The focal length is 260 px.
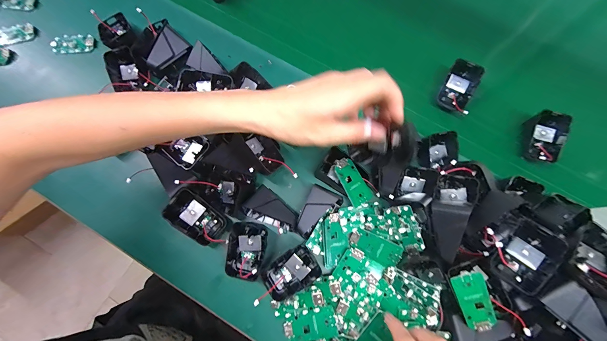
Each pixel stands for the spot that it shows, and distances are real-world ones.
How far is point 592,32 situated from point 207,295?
987 mm

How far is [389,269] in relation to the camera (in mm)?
318

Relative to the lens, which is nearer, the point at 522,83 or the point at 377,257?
the point at 377,257

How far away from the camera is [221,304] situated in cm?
32.7

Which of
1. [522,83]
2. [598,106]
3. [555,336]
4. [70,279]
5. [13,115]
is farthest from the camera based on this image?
[70,279]

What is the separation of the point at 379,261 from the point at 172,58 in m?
0.395

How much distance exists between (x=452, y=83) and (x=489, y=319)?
0.310 m

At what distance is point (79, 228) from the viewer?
3.556 feet

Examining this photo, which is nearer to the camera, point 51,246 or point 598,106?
point 598,106

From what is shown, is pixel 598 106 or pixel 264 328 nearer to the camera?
pixel 264 328

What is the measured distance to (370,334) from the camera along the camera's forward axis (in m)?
0.295

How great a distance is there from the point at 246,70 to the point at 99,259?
1.086 metres

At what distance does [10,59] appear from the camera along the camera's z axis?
1.285 feet

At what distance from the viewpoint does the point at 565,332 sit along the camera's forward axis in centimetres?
28.6

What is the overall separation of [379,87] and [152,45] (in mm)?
318

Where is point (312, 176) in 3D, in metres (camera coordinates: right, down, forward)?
(0.013, 0.009, 0.360)

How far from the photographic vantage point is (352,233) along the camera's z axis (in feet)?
1.090

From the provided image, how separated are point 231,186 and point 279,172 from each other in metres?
0.067

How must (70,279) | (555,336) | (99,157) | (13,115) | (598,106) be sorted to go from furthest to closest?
(70,279), (598,106), (555,336), (99,157), (13,115)

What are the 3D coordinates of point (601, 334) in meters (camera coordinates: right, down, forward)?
(0.281, 0.154, 0.245)

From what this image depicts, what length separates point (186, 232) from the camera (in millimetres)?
331

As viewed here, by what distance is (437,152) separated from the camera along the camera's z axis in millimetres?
352

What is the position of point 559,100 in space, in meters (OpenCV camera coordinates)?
(0.684, -0.187, 0.695)
